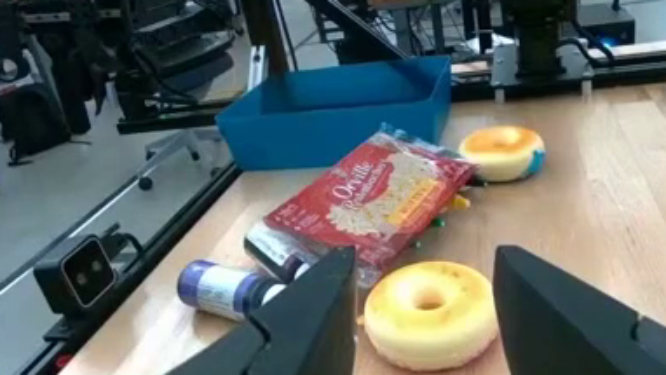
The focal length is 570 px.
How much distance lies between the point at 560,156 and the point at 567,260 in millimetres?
177

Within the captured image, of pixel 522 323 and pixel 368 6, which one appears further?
pixel 368 6

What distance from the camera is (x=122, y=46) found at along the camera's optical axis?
2.810 feet

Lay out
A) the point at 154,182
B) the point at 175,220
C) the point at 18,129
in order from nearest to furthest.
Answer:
the point at 175,220 → the point at 154,182 → the point at 18,129

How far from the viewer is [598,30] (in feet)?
7.651

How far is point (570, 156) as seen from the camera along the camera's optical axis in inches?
20.86

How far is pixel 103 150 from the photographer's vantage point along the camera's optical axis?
3763mm

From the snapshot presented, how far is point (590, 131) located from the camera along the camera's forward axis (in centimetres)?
56.9

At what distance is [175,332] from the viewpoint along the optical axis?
0.416 m

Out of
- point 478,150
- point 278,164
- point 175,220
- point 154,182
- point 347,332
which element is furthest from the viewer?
point 154,182

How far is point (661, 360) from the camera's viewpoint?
61 millimetres

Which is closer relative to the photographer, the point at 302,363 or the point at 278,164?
the point at 302,363

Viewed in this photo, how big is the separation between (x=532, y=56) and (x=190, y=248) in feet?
1.539

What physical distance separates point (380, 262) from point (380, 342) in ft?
0.225

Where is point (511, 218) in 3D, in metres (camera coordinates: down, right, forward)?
(0.025, 0.146, 0.453)

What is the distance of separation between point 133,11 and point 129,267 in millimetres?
547

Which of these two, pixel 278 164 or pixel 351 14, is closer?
pixel 278 164

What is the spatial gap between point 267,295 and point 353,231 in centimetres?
7.5

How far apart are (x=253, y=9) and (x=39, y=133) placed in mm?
3727

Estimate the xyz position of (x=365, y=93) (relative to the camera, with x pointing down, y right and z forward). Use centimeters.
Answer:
(-12.6, 4.4, 75.4)

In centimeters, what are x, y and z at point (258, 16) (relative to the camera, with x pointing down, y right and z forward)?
(-22.8, -9.7, 76.2)

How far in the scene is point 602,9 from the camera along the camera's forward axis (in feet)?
8.432

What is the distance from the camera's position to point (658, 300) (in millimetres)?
334
